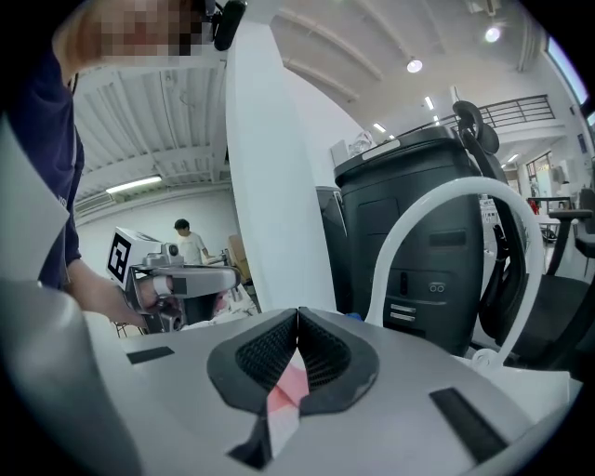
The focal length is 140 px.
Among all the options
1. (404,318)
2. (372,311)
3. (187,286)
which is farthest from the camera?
(404,318)

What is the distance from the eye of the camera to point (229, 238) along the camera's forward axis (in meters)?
1.32

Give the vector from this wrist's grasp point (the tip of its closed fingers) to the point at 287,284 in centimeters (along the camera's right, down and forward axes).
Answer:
(-2.6, 7.4, 29.4)

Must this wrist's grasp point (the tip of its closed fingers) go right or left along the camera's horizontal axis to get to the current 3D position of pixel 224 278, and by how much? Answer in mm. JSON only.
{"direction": "left", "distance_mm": 78}

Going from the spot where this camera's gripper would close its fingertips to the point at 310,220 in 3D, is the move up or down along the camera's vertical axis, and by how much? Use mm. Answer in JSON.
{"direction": "up", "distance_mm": 117}

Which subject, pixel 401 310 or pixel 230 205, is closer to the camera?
pixel 401 310

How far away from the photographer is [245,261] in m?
1.37

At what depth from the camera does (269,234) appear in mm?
375

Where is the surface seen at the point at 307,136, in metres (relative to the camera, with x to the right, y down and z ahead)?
(0.104, -1.310, 1.522)

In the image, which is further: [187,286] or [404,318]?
[404,318]

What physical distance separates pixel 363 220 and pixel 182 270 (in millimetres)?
558

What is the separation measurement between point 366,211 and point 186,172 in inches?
143.10

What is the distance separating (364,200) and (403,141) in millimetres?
244

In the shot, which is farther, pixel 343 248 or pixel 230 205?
pixel 230 205

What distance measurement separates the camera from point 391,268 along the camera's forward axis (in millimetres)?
453

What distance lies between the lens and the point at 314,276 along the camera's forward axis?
0.45m

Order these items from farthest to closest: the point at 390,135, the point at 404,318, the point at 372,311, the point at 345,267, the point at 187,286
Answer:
the point at 390,135, the point at 345,267, the point at 404,318, the point at 372,311, the point at 187,286

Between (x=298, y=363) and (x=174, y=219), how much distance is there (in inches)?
160.65

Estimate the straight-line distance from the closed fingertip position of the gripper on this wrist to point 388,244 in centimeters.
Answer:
11.0

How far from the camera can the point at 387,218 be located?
17.24 inches

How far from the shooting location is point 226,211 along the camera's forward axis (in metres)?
3.46

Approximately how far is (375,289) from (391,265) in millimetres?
401

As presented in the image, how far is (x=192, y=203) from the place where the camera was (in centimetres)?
305.0

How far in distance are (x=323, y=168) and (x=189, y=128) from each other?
208.1 centimetres

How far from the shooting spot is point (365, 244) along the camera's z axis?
0.53 m

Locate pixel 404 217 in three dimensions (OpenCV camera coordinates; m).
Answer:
(0.100, -0.022, 0.114)

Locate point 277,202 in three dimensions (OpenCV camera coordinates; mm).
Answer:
(-61, -110, 390)
